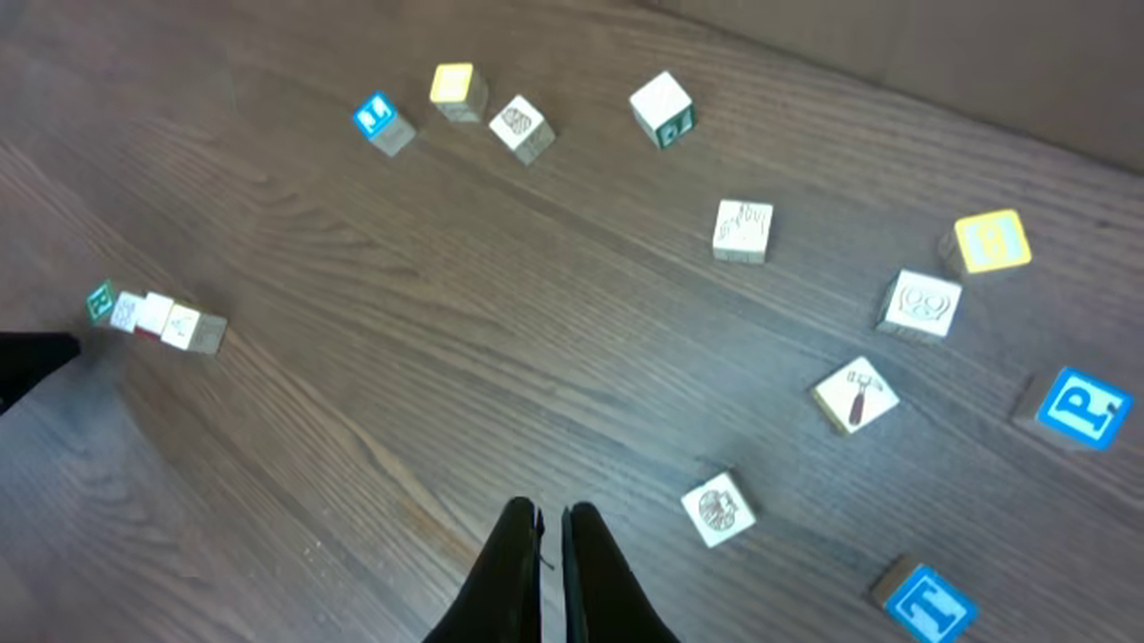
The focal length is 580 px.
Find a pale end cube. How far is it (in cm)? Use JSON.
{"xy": [740, 238], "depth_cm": 33.7}
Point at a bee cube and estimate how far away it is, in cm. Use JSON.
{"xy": [662, 100], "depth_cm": 36.9}
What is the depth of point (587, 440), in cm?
37.0
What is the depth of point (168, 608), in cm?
44.0
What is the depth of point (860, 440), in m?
0.323
